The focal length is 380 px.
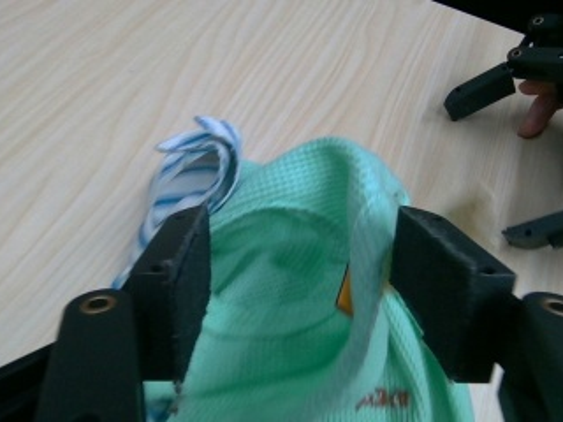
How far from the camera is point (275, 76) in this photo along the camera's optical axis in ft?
0.874

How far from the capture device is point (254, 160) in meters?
0.227

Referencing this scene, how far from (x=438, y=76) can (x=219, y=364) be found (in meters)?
0.255

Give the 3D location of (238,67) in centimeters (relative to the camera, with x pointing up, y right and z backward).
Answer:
(10.1, -3.1, -26.6)

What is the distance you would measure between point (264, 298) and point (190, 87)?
15.6 cm

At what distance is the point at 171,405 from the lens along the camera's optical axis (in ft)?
0.482

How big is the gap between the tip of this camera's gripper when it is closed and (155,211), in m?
0.112

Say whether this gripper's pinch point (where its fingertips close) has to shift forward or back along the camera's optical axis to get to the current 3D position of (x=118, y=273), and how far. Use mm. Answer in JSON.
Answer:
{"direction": "forward", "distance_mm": 69}

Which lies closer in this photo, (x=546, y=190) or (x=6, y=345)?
(x=6, y=345)

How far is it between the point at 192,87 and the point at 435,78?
17.8 cm

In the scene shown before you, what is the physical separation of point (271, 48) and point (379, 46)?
0.279 feet

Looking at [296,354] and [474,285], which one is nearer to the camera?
[474,285]

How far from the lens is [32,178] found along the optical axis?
20.2 centimetres

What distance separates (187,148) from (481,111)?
0.676 ft

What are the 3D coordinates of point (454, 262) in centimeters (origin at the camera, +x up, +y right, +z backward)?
(-1.0, 3.4, -7.6)

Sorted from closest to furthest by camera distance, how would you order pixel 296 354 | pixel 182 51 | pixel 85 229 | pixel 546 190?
1. pixel 296 354
2. pixel 85 229
3. pixel 546 190
4. pixel 182 51

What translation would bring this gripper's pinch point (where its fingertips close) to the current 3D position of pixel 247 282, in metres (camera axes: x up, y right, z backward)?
(-0.025, -0.022, -0.058)

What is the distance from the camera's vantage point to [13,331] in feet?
0.534

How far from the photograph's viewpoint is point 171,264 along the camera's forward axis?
0.072m

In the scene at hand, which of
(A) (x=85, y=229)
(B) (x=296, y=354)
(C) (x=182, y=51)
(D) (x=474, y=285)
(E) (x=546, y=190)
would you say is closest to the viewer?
(D) (x=474, y=285)

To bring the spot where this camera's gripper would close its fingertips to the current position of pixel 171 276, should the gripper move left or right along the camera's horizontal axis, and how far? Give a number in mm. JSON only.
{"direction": "left", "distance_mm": 27}

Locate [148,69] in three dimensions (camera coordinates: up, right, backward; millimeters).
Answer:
(96, -90, -254)

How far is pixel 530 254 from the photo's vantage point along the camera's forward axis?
0.716ft

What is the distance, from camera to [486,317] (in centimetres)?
7.3

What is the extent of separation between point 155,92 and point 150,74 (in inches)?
0.67

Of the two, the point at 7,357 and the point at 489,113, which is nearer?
the point at 7,357

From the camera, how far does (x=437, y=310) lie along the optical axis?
3.24 inches
